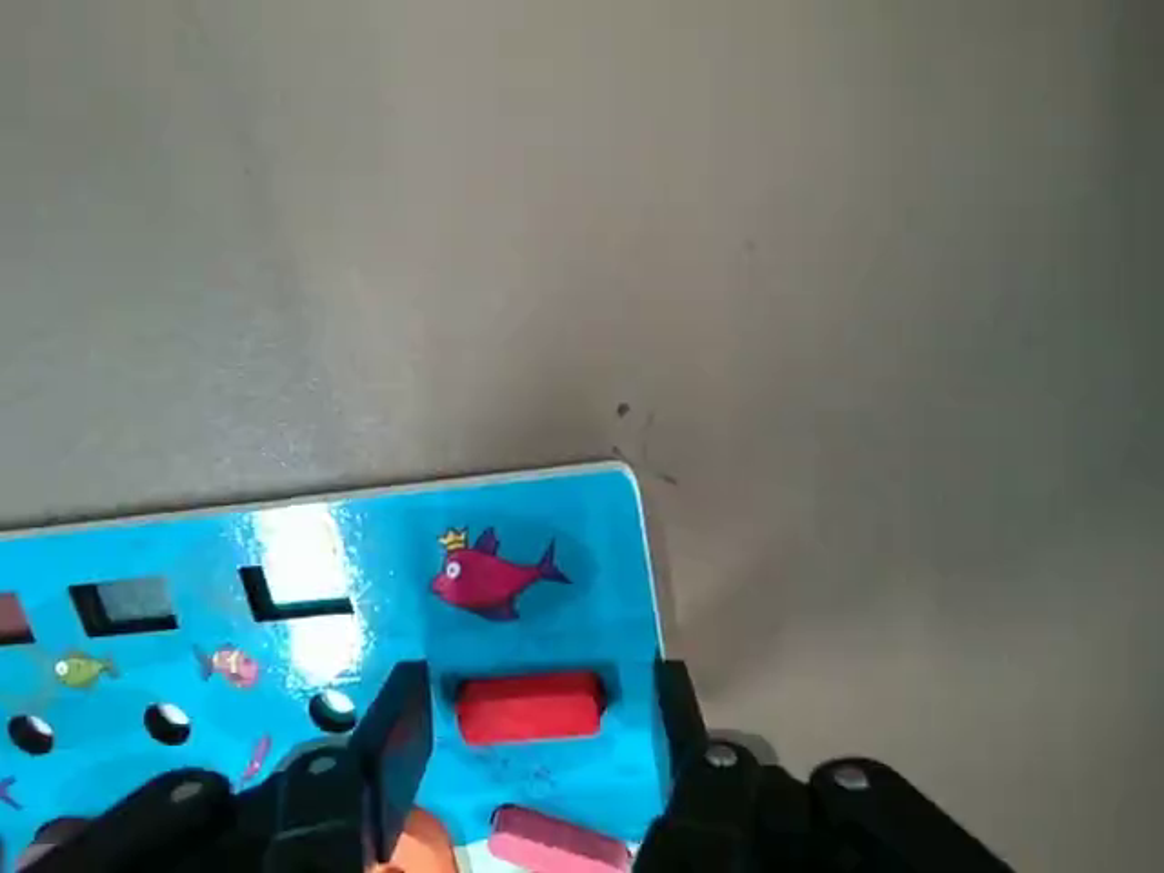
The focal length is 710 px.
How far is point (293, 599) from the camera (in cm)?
16.5
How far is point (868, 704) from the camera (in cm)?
16.2
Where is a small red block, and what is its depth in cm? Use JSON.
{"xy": [548, 704], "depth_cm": 15.7}
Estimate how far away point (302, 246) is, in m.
0.146
